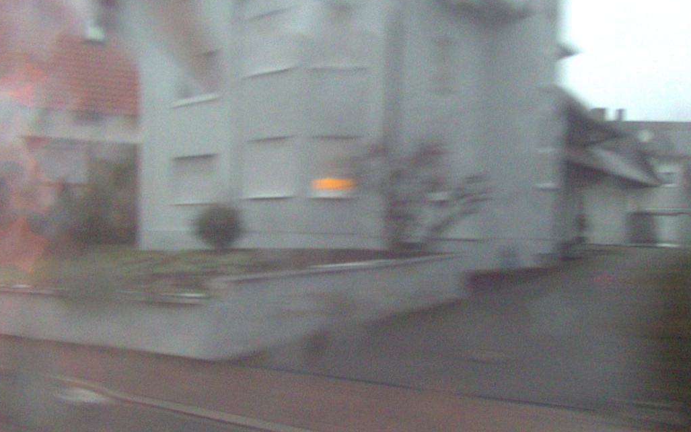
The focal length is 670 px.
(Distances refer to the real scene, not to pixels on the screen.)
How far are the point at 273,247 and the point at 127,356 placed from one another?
400 centimetres

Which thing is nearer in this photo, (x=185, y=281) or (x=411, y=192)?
(x=185, y=281)

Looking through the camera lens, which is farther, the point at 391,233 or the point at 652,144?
the point at 652,144

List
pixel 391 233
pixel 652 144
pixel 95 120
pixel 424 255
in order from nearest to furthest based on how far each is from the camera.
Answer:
pixel 424 255 < pixel 391 233 < pixel 95 120 < pixel 652 144

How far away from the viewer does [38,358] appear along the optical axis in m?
9.31

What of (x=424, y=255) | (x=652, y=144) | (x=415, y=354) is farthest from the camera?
(x=652, y=144)

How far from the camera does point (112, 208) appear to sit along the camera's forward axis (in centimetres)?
1901

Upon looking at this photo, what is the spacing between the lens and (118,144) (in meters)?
22.9

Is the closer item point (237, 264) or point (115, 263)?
point (237, 264)

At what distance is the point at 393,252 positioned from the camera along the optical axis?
40.6 ft

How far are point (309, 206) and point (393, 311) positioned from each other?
11.3 feet

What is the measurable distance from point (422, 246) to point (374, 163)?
1939 millimetres

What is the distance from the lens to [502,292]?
43.6 feet

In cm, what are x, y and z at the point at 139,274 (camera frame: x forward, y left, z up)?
(1139, 354, -98)

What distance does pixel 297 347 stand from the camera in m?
9.40

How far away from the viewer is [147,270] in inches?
450

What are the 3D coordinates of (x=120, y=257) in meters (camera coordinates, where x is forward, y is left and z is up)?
(13.78, 4.67, -0.84)

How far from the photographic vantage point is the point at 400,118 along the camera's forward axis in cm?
1458

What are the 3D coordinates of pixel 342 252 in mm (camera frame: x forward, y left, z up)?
(11926, 61, -630)

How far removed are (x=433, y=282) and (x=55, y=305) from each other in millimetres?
6986

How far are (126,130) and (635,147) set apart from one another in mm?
32356

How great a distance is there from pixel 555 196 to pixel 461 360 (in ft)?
38.4

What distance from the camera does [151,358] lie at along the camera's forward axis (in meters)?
9.29
